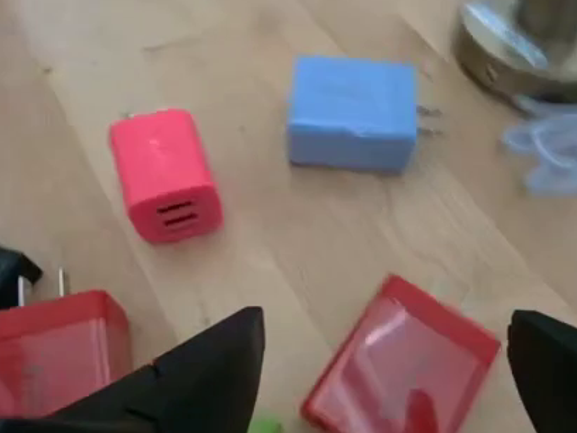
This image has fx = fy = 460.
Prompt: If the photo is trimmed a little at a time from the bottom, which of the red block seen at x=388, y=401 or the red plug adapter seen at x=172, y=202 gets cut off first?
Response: the red block

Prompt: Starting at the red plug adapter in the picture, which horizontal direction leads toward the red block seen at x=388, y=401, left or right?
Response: right

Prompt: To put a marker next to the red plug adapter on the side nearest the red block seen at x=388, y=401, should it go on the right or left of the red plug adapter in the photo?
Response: right

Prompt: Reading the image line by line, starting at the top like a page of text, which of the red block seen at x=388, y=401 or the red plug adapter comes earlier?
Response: the red plug adapter

